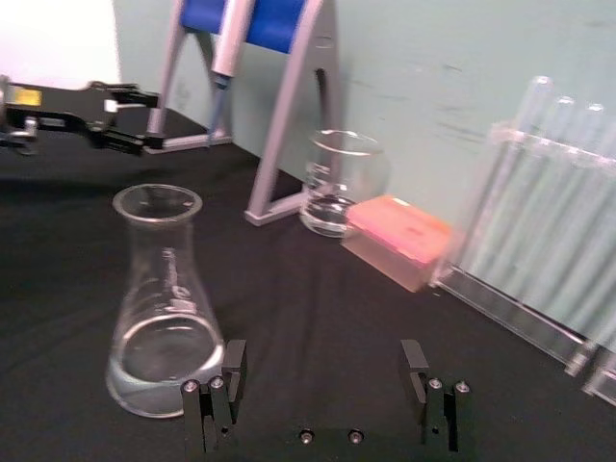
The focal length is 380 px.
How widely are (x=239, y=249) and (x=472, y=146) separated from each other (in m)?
0.289

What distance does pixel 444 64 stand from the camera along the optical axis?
1.383ft

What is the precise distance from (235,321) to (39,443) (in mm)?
157

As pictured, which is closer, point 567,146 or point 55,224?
point 567,146

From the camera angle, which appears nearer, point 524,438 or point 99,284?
point 524,438

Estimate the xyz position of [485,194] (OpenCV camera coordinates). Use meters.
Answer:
(0.198, -0.040, 0.415)

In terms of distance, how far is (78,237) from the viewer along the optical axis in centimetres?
41.4

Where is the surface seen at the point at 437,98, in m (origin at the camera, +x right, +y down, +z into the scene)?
(0.153, -0.154, 0.438)

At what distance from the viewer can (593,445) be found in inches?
11.15

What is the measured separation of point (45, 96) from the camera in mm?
391

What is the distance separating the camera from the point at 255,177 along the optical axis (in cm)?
62.3

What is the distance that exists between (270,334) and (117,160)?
431mm

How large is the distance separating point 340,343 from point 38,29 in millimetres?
1075

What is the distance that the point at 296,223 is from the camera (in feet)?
1.672

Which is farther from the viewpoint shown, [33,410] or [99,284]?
[99,284]

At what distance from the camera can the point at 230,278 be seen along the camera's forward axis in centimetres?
39.3

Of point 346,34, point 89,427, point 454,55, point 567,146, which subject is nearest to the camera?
point 89,427

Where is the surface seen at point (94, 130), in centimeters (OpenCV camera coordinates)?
(-21.9, -10.5, 39.0)

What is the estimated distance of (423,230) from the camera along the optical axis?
1.430ft

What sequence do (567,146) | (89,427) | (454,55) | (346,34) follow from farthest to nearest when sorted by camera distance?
(346,34) → (454,55) → (567,146) → (89,427)

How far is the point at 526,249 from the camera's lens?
40.5cm

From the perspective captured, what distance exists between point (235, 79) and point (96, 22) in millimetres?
566

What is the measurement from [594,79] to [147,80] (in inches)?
36.99
